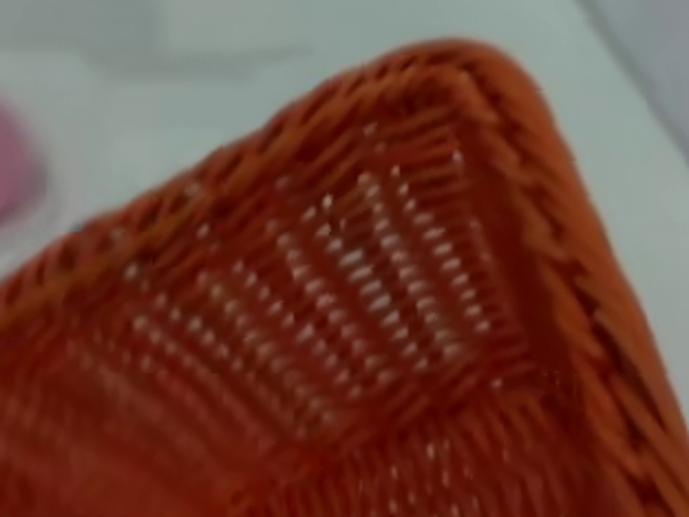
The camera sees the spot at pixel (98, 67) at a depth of 61 centimeters.
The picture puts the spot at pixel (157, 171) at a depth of 56 centimeters.
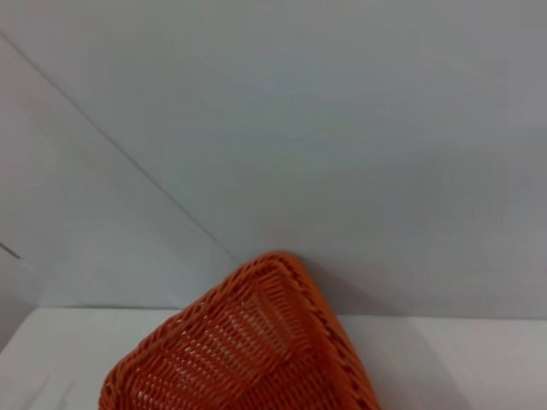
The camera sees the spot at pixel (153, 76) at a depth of 32 centimeters.
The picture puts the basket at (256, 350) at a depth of 50 centimeters.
